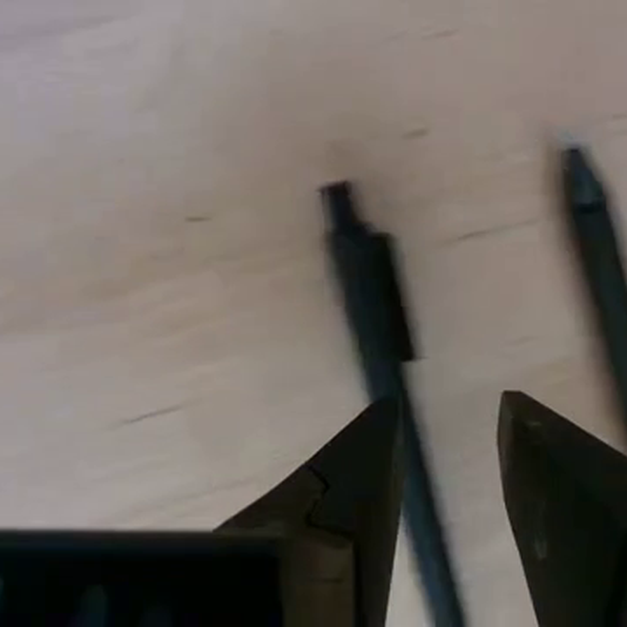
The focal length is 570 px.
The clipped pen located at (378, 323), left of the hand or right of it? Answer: left
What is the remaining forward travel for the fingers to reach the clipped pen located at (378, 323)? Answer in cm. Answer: 1.9
